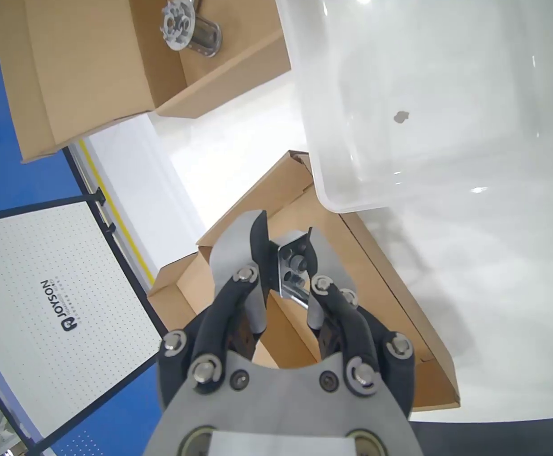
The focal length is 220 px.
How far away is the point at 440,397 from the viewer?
20.7 cm

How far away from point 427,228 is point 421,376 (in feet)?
0.582

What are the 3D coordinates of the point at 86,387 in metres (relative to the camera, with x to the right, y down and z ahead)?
(-1.237, 1.038, 1.234)

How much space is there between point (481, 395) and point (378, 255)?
0.246 meters

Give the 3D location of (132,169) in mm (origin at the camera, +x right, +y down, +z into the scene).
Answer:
(-978, -395, 1407)

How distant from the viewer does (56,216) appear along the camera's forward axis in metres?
1.516

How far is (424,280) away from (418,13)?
26.9 cm

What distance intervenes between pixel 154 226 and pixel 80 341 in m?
0.941

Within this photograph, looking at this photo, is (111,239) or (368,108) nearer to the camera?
(368,108)

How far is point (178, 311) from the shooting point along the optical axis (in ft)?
1.419

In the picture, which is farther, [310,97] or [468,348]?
[468,348]

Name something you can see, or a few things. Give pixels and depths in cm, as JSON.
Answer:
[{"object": "small bright metal bracket", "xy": [292, 269], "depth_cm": 13.1}]

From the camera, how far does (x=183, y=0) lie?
236mm

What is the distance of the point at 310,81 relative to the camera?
0.184m

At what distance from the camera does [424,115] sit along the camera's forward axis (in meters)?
0.204

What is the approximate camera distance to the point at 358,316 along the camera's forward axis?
78 millimetres

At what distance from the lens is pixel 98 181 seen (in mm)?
1654

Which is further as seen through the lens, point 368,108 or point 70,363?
point 70,363
